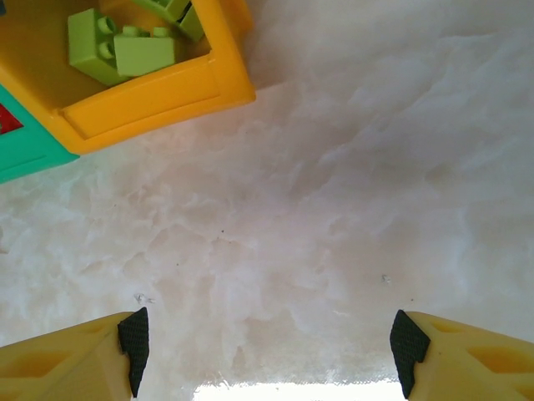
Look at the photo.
For someone being photographed and looking back at this camera, is the light green lego near (142, 54) on their right or left?
[a] right
[b] left
Answer: a
If this picture were projected onto a translucent screen, which side would the light green lego near (142, 54) be on for someone watching from behind it: left or right?
[a] left
[b] right
Answer: b
